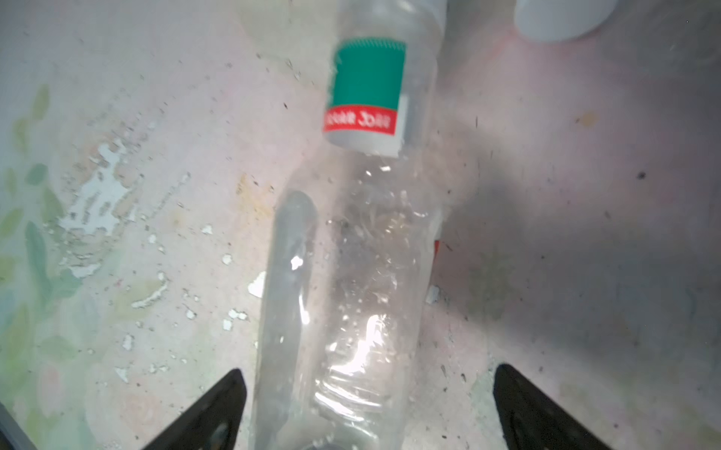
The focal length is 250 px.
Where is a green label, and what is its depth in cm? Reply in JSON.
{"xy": [369, 61], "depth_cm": 8.3}
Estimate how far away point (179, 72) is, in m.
0.170
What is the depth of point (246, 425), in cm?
16.8
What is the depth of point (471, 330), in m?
0.131
